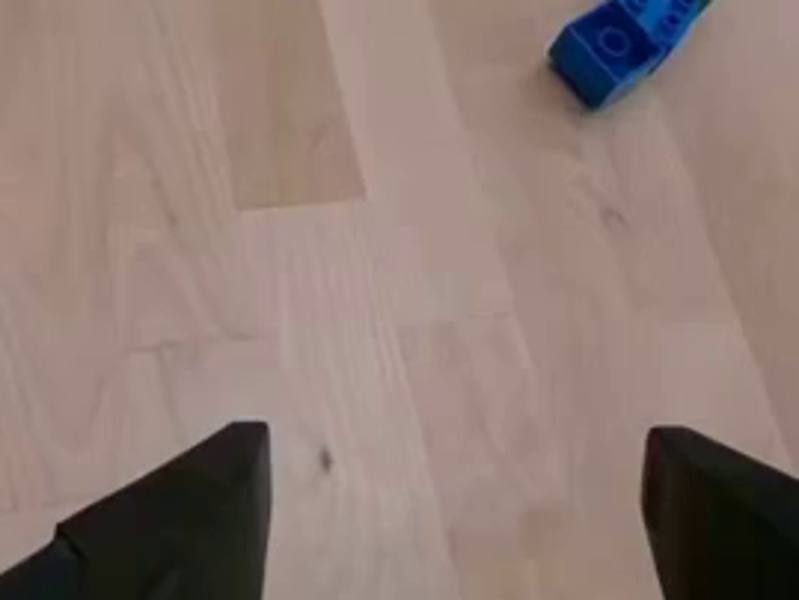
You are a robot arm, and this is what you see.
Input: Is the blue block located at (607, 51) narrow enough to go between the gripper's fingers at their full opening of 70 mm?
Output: Yes
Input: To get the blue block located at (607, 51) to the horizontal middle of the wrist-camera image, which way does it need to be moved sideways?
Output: Left
